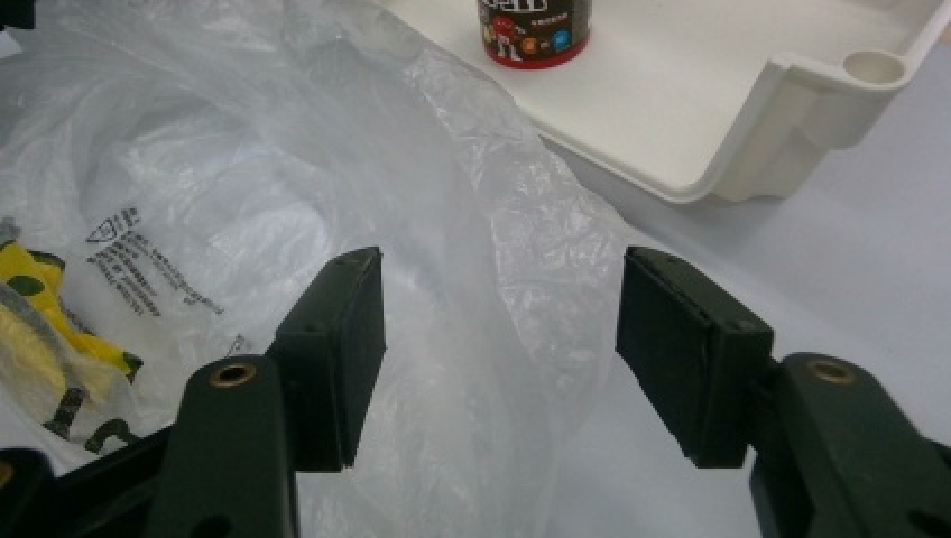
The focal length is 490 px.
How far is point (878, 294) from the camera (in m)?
0.19
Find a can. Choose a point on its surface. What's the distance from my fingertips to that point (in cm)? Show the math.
Where the fingertips would meet: pixel (513, 297), depth ≈ 11.2 cm
Can: pixel (537, 30), depth ≈ 26.2 cm
Ahead = object depth − fingertip depth = 26.2 − 11.2 = 15.0 cm
Right of the fingertips ≈ 2.5 cm
Down from the fingertips ≈ -13.5 cm
Total distance = √(ahead² + right² + down²) = √(15.0² + 2.5² + (-13.5)²) = 20.3 cm
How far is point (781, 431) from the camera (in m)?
0.07
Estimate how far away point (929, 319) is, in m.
0.18
